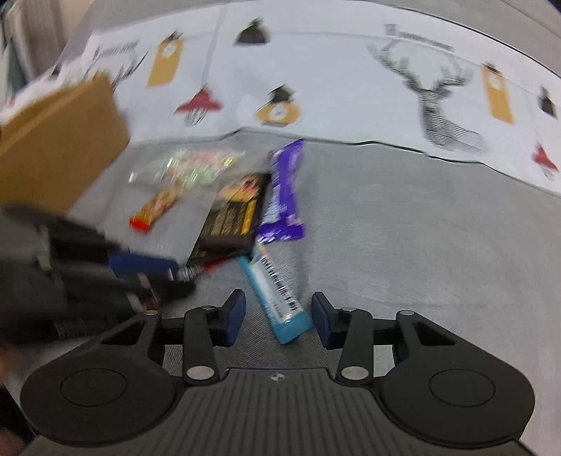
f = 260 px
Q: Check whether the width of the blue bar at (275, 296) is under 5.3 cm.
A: Yes.
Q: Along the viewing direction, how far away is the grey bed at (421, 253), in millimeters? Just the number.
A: 192
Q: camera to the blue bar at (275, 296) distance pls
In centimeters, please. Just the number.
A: 16.9
